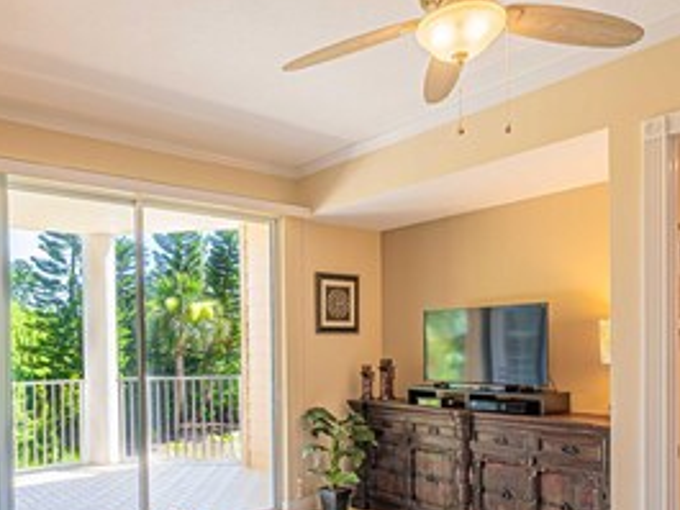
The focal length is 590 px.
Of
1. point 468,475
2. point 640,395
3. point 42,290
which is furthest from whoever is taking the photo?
point 42,290

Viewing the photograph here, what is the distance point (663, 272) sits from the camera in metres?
2.92

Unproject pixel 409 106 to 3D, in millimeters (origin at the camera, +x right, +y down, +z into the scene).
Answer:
(345, -827, 3818)

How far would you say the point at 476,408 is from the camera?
13.5 feet

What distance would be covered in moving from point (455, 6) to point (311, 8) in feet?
2.99

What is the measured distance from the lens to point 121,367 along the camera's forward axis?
5.72 m

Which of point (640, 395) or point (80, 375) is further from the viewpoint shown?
point (80, 375)

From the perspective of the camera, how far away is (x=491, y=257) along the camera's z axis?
4810 millimetres

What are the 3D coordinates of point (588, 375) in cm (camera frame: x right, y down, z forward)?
(160, 86, 423)

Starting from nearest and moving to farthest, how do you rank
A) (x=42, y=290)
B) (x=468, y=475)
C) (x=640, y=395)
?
(x=640, y=395)
(x=468, y=475)
(x=42, y=290)

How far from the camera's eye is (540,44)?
3.19 meters

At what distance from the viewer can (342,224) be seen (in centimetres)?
513

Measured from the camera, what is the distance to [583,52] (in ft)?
10.8

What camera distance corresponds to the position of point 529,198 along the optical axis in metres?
4.63

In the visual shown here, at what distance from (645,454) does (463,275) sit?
2283mm

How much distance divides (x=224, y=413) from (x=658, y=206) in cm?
439

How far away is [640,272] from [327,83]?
179 cm

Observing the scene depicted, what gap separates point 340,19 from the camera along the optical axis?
278 cm

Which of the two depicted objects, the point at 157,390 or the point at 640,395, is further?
the point at 157,390

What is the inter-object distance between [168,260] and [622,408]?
14.5 ft

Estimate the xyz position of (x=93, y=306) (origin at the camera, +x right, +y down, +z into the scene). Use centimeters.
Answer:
(-268, 57, 593)

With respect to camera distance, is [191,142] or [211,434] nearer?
[191,142]

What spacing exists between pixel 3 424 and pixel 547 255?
3.74m
